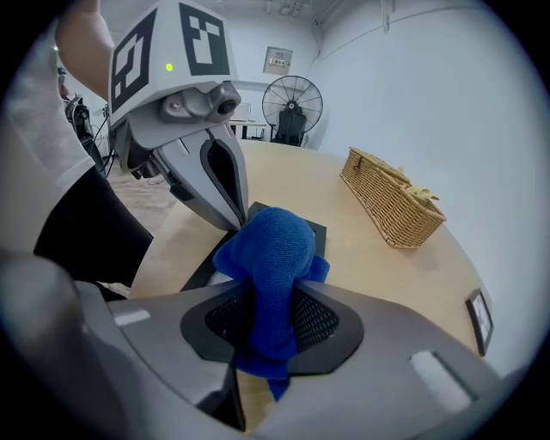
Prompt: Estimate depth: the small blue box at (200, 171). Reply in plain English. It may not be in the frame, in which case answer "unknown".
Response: unknown

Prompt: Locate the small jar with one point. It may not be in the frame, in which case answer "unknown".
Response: unknown

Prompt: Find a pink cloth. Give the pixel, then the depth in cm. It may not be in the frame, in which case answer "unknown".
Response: unknown

Prompt: Along the viewing direction, how far away is the surface at (165, 224)? Reply in plain English.
Response: Measured from the camera, the surface at (165, 224) is 14.7 cm away.

